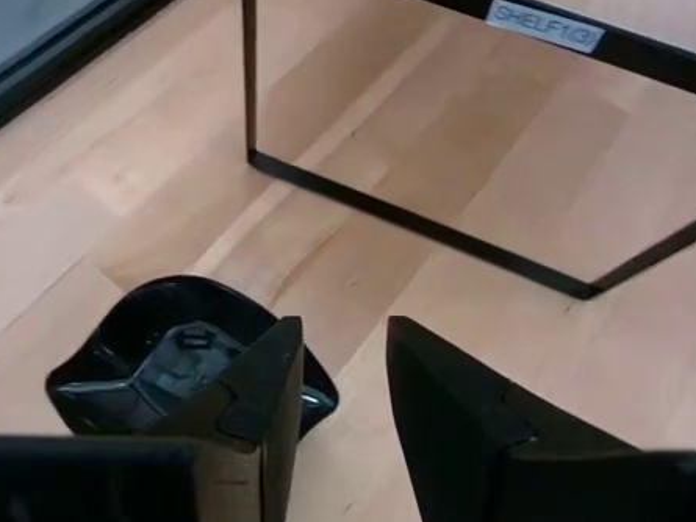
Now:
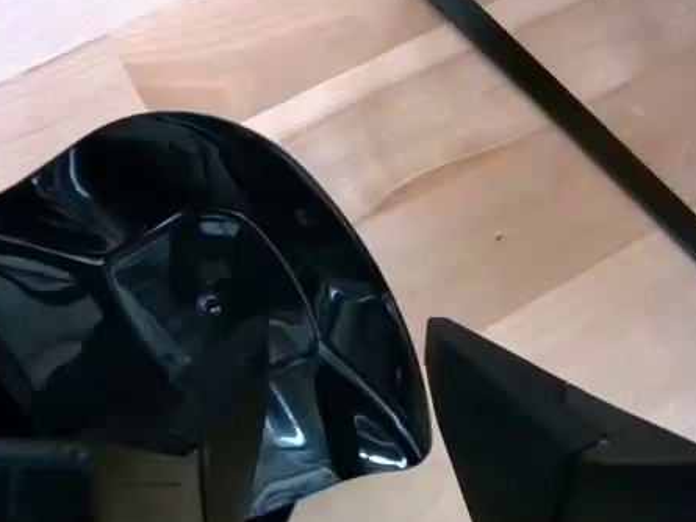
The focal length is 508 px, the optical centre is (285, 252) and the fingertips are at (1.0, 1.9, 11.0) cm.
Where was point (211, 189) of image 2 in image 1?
[182, 317]
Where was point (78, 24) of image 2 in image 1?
[64, 258]
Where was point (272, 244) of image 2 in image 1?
[227, 333]
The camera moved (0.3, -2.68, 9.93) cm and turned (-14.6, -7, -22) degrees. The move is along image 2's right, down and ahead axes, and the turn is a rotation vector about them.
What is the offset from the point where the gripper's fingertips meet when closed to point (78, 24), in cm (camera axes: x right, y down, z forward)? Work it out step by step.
Same point in image 1: (64, 258)
Lens distortion: small
With the camera's turn undone = (64, 258) rotated by (14.6, 7, 22) degrees = (163, 58)
Shift in x = 163 - 78 = 85 px
Pixels from centre = 163 - 285 = -122 px
Depth = (focal length * move right - pixels from centre * move ahead) / shift = (508 * 0.3 - (-122) * 9.93) / 85 = (152.4 - (-1211.46)) / 85 = 1363.86 / 85 = 16.0 cm
Right of the camera = (x - centre x) * depth / focal length = (78 - 285) * 16.0 / 508 = -6.5 cm
Down from the camera = (y - centre y) * depth / focal length = (24 - 252) * 16.0 / 508 = -7.2 cm
Offset = (right, down, depth) - fingertips = (-6.5, -7.2, 16.0) - (1.0, 1.9, 11.0) = (-7.5, -9.1, 5.0) cm
Between the fingers? no
